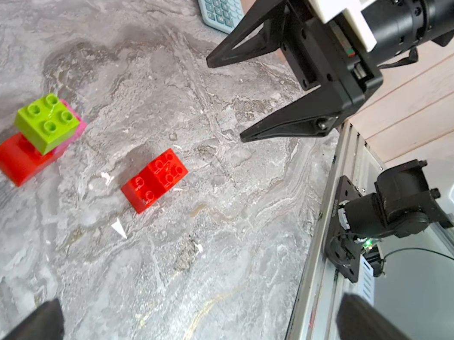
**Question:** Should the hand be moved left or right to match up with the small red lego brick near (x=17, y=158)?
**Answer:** The small red lego brick near (x=17, y=158) lies to the gripper's left.

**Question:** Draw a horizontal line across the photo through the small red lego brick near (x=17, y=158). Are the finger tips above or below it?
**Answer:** The finger tips appear below the small red lego brick near (x=17, y=158) in the photo.

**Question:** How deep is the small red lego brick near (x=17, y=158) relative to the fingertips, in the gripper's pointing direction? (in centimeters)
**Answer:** To be level with the small red lego brick near (x=17, y=158), the gripper must still advance 14.1 centimeters.

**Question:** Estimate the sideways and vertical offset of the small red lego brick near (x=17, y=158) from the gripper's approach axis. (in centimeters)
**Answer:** The sideways and vertical offset from the gripper's axis to the small red lego brick near (x=17, y=158) is 14.7 centimeters left and 2.5 centimeters down.

